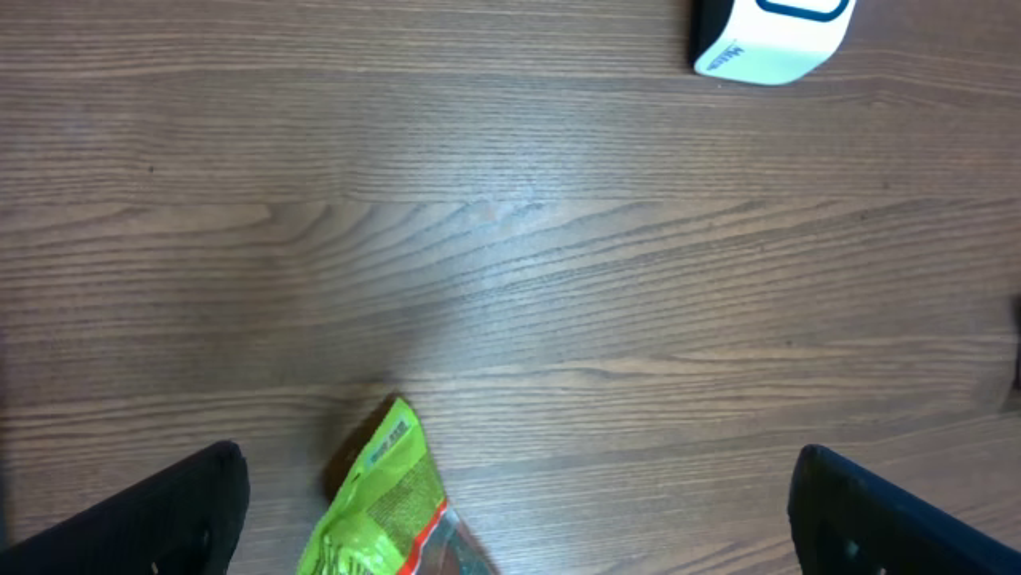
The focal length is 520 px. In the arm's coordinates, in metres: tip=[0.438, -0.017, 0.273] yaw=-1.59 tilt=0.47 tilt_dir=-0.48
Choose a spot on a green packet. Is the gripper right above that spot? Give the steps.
Green packet: pixel (391, 532)
Where the gripper would land: (426, 320)
Error right in the picture ≈ -0.024 m
Error up in the picture ≈ -0.119 m
Picture right, in the arm's axes = (cos(yaw), sin(yaw)) = (cos(-1.59), sin(-1.59)) = (-0.019, -1.000)
Picture up, in the arm's axes = (-sin(yaw), cos(yaw)) = (1.000, -0.019)
Move = error right * picture right + error up * picture up = -0.024 * (-0.019, -1.000) + (-0.119) * (1.000, -0.019) = (-0.119, 0.026) m
Goal = tip + move = (0.438, -0.017) + (-0.119, 0.026) = (0.319, 0.009) m
Distance to move = sqrt((-0.119)^2 + 0.026^2) = 0.122 m
Lined up (within 0.02 m)? 0.122 >= 0.02, so no
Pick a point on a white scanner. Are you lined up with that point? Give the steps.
White scanner: pixel (768, 40)
Where the gripper would land: (426, 320)
Error right in the picture ≈ 0.224 m
Error up in the picture ≈ 0.192 m
Picture right, in the arm's axes = (cos(yaw), sin(yaw)) = (cos(-1.59), sin(-1.59)) = (-0.019, -1.000)
Picture up, in the arm's axes = (-sin(yaw), cos(yaw)) = (1.000, -0.019)
Move = error right * picture right + error up * picture up = 0.224 * (-0.019, -1.000) + 0.192 * (1.000, -0.019) = (0.188, -0.228) m
Goal = tip + move = (0.438, -0.017) + (0.188, -0.228) = (0.626, -0.245) m
Distance to move = sqrt(0.188^2 + (-0.228)^2) = 0.296 m
Lined up (within 0.02 m)? 0.296 >= 0.02, so no
